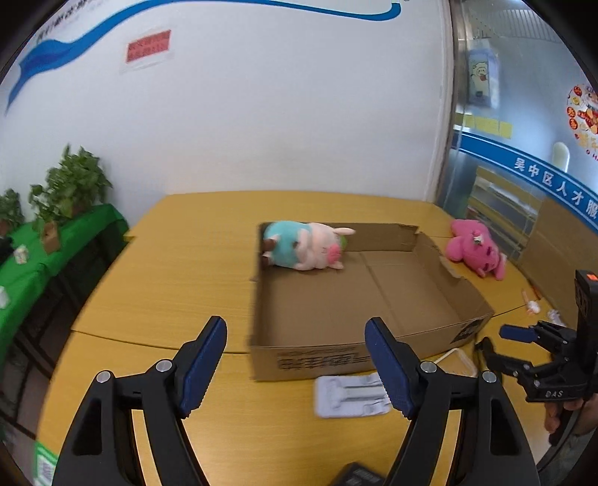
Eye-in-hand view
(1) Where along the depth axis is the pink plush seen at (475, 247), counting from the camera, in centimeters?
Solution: 52.5cm
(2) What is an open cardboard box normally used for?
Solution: It is normally used for storing or carrying things.
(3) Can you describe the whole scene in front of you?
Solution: I'm looking at a yellowish wooden table with an open cardboard box on it, and plush toys in and beside the box. My two gripper fingers reach in from the bottom, and a hand at the right holds another black device. Behind the table are a white wall with a blue ribbon design, a glass partition, and green plants on a green-covered table.
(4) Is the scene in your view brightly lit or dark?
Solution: Brightly lit
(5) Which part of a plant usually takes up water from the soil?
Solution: The roots
